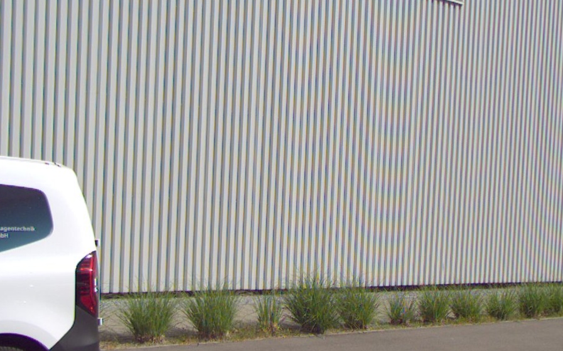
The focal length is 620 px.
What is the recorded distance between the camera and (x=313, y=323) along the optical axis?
7823 millimetres

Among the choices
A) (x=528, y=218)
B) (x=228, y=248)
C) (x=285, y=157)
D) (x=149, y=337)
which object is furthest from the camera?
(x=528, y=218)

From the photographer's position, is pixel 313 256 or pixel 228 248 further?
pixel 313 256

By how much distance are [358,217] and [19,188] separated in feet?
27.4

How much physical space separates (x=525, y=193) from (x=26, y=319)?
41.8 ft

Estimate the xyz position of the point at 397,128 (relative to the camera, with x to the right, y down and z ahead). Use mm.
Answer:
(2175, -829, 12101)

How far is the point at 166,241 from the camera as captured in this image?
938 centimetres

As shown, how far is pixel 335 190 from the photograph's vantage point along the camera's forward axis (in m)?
11.3

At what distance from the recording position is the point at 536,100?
14570 millimetres

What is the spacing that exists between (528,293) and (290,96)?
500 cm

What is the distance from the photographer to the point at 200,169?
31.9 ft

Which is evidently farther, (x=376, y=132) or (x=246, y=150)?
(x=376, y=132)

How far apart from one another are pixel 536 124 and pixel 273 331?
31.2 feet

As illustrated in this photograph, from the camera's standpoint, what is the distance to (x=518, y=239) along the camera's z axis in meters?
14.2

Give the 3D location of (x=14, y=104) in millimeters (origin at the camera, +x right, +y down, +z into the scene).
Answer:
(-3607, -928, 8183)

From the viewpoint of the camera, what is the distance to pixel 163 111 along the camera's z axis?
370 inches

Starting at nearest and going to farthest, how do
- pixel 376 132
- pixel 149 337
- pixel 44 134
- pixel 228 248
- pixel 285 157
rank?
pixel 149 337
pixel 44 134
pixel 228 248
pixel 285 157
pixel 376 132

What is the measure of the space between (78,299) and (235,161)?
640 centimetres

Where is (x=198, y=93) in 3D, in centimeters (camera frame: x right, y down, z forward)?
(-132, -122, 974)

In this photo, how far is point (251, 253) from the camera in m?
10.2

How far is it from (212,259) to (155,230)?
1090mm

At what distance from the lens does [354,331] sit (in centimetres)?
778

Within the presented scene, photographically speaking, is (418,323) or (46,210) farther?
(418,323)
